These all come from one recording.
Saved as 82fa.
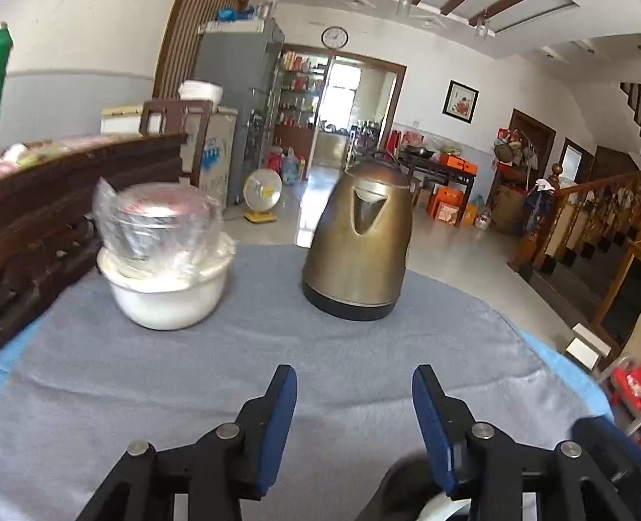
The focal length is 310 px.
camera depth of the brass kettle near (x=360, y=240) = 0.41 m
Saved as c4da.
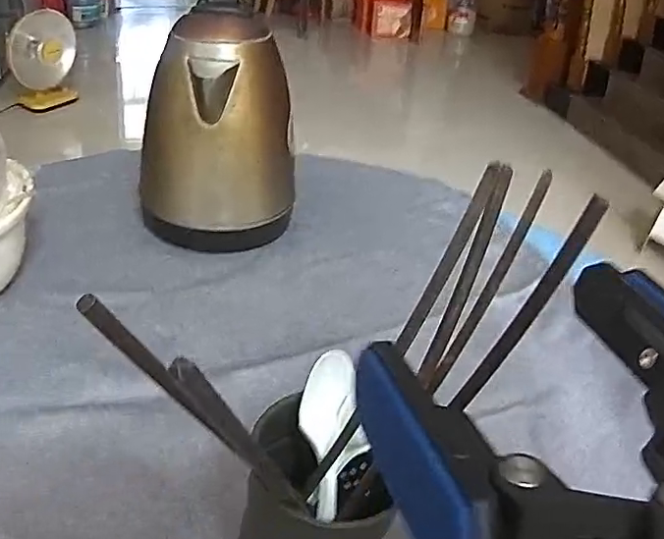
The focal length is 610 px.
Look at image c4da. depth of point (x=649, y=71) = 2.61 m
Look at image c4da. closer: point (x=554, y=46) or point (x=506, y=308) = Point (x=506, y=308)
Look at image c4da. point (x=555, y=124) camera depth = 2.73 m
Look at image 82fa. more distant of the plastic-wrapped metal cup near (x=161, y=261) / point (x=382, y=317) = Point (x=382, y=317)
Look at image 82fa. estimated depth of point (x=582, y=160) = 3.43 m
